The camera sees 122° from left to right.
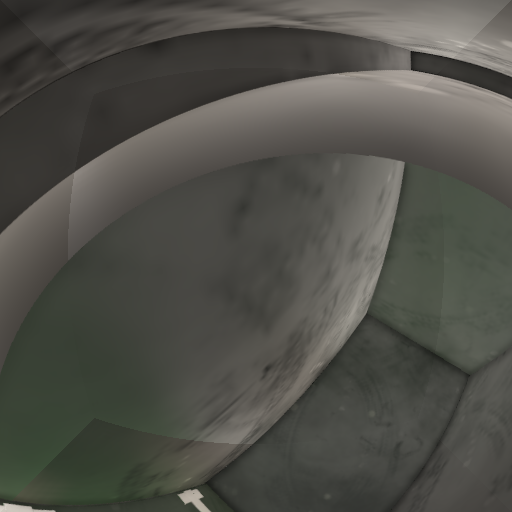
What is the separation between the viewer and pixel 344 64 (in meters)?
0.080

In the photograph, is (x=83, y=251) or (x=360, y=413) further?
(x=360, y=413)

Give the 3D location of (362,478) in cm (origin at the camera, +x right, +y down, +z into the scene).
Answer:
(16.2, 33.8, 22.5)

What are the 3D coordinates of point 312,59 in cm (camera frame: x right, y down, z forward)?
(2.1, -7.4, 6.7)

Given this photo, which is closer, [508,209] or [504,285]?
[508,209]

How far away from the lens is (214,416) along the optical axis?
0.140 m

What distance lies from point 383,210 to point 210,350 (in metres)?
0.201

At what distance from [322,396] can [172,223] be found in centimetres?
39.3

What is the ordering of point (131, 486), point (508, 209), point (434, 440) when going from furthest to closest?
1. point (434, 440)
2. point (508, 209)
3. point (131, 486)

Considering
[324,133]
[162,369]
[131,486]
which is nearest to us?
[324,133]

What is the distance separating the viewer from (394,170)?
0.190 m

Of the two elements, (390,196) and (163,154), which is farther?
(390,196)

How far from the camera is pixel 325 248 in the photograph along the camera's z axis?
0.140 meters

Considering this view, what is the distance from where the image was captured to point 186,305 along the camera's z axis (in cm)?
7.9

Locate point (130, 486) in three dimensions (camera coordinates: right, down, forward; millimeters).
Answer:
(-100, 184, 108)

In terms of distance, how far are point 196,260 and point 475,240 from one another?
0.288m

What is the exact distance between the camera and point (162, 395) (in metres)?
0.090

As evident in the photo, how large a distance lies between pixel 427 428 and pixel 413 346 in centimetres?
15.8

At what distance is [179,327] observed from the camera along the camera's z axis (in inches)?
3.17

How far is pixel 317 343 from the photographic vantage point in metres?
0.237

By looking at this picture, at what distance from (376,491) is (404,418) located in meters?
0.131

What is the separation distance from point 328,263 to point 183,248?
11.1cm

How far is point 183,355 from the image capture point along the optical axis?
8.9 cm
